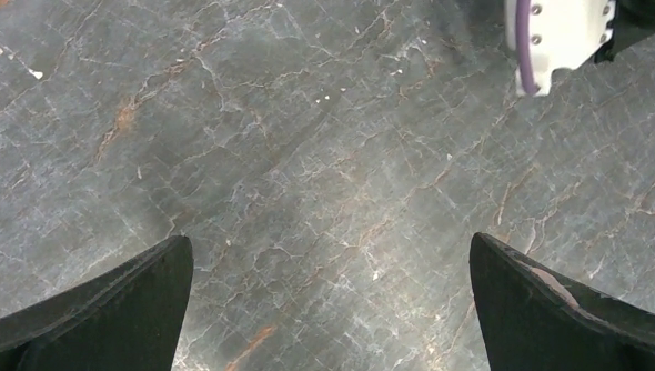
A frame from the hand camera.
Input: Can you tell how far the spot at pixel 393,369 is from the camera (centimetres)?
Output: 34.5 centimetres.
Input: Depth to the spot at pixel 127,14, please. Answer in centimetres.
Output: 31.1 centimetres.
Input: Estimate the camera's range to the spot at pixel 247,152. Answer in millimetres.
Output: 326 millimetres.
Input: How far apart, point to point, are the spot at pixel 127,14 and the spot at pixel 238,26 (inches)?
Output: 2.8 inches.
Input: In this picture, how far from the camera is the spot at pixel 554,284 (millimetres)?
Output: 101 millimetres.
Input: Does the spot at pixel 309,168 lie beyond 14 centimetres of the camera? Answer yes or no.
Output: Yes.
